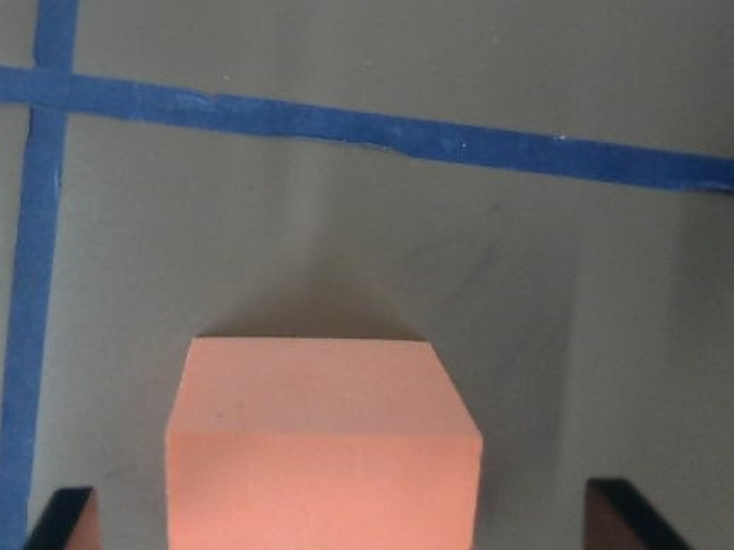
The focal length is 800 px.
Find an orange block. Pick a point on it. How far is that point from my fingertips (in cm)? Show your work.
Where the fingertips would meet: pixel (336, 501), depth: about 16.0 cm
Orange block: pixel (325, 456), depth: about 15.3 cm
Ahead = object depth - fingertip depth = 15.3 - 16.0 = -0.7 cm
Right of the fingertips: about -0.3 cm
Down from the fingertips: about -1.1 cm
Distance = sqrt(ahead^2 + right^2 + down^2) = sqrt((-0.7)^2 + (-0.3)^2 + (-1.1)^2) = 1.3 cm
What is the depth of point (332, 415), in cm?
16.2
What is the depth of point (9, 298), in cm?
21.0
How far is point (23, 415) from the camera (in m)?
0.214
